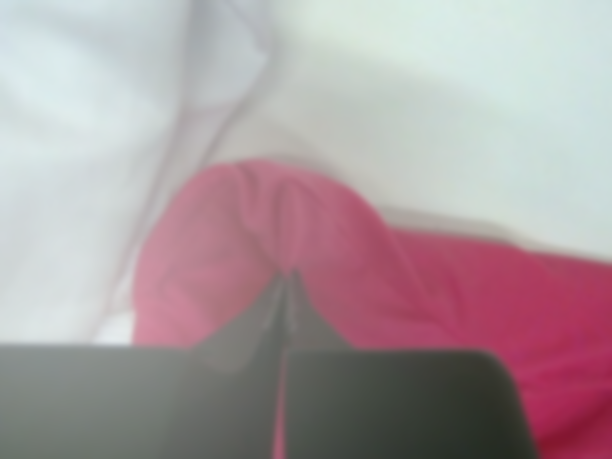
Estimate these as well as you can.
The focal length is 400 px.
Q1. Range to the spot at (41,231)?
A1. 122 millimeters

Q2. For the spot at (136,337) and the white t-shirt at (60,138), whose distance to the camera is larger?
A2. the spot at (136,337)

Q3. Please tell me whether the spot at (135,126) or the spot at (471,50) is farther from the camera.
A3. the spot at (471,50)

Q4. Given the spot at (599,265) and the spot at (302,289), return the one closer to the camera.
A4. the spot at (302,289)

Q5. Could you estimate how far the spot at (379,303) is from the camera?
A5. 184 millimeters

